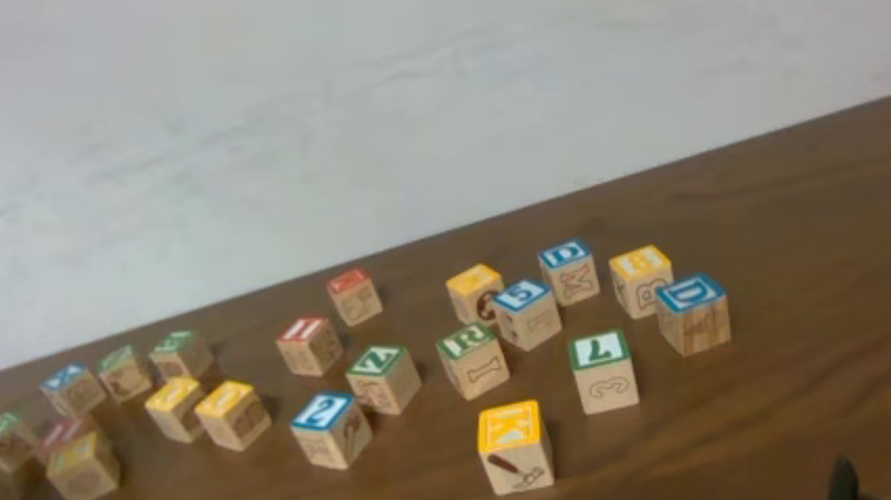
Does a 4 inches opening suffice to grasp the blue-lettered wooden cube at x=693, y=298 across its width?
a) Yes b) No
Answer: a
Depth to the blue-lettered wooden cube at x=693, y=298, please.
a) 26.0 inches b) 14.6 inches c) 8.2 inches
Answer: b
